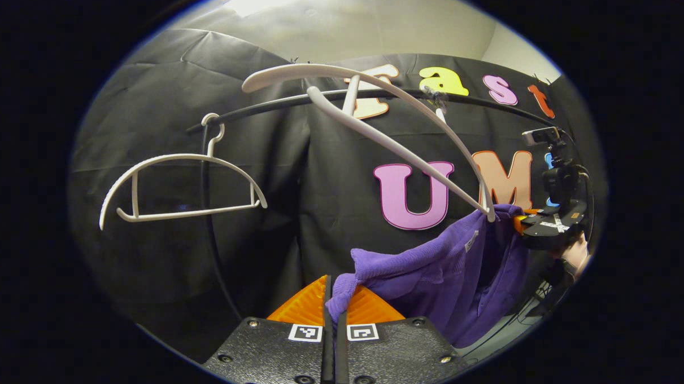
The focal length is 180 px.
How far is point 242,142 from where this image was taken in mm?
478

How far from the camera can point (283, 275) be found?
1.962ft

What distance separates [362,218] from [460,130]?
1.826 ft

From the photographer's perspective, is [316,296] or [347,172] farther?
[347,172]

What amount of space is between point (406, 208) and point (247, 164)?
1.807 feet

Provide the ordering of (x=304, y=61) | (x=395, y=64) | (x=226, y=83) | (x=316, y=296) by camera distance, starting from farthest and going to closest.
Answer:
1. (x=304, y=61)
2. (x=395, y=64)
3. (x=226, y=83)
4. (x=316, y=296)

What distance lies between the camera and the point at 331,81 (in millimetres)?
797

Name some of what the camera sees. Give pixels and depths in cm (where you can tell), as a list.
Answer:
- rail [291, 103]: 22.3 cm
- purple garment [443, 276]

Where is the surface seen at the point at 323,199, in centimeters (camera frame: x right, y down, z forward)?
(-7.3, 3.3, 70.3)

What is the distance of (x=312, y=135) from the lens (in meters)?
0.78

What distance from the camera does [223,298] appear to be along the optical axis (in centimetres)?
33.7

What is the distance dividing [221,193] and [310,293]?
0.42m

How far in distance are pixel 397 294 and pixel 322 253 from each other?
58.9 centimetres

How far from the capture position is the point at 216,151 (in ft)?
1.30

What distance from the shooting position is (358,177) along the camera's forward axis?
2.224ft

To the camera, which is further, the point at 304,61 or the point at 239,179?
the point at 304,61

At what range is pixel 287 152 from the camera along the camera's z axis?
67.2 centimetres

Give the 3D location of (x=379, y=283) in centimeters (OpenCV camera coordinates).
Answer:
(3.0, 8.0, 12.1)
